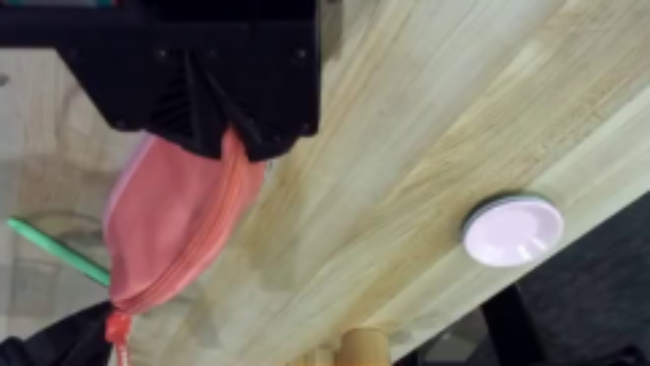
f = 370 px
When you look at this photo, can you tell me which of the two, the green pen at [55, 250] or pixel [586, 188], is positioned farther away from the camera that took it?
The green pen at [55, 250]
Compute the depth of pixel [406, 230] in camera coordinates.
13.3 inches
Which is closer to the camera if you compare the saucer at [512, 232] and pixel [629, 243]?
The saucer at [512, 232]
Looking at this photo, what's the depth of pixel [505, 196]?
12.2 inches
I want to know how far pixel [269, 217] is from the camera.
13.1 inches
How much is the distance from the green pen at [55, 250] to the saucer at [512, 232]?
16.7 inches
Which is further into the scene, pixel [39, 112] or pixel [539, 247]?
Pixel [539, 247]
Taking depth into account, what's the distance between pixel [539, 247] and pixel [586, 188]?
2.5 inches
